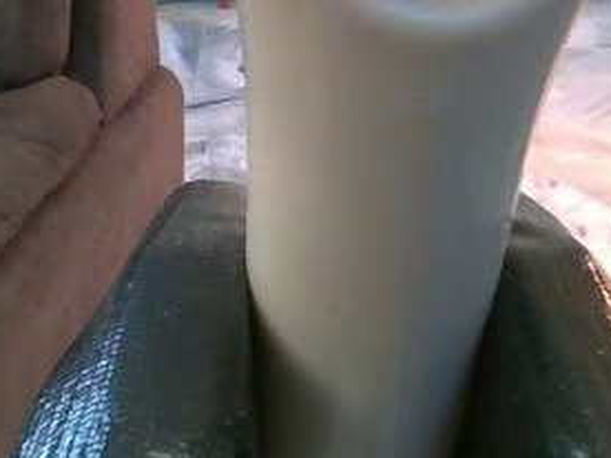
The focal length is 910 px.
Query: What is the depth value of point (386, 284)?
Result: Around 6.6 cm.
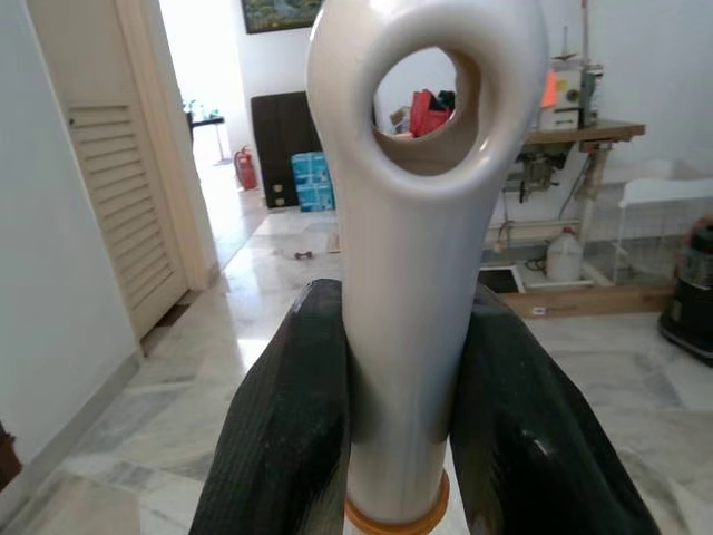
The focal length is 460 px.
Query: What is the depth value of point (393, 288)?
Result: Around 6.4 cm.
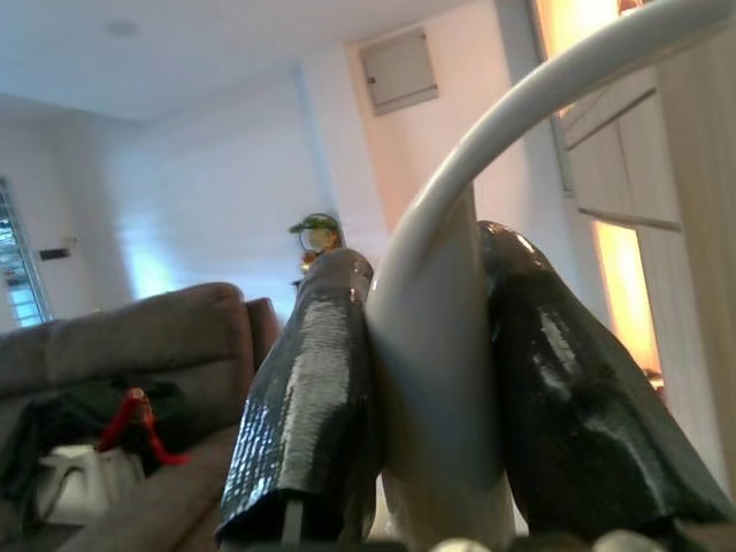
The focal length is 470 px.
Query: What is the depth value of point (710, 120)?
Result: Around 100.8 cm.
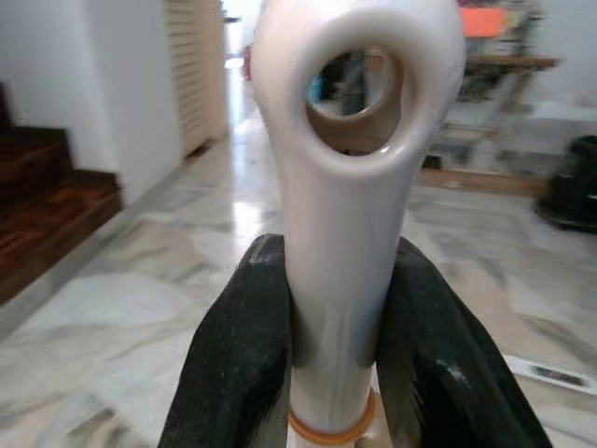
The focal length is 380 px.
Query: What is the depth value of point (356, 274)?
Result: Around 6.5 cm.
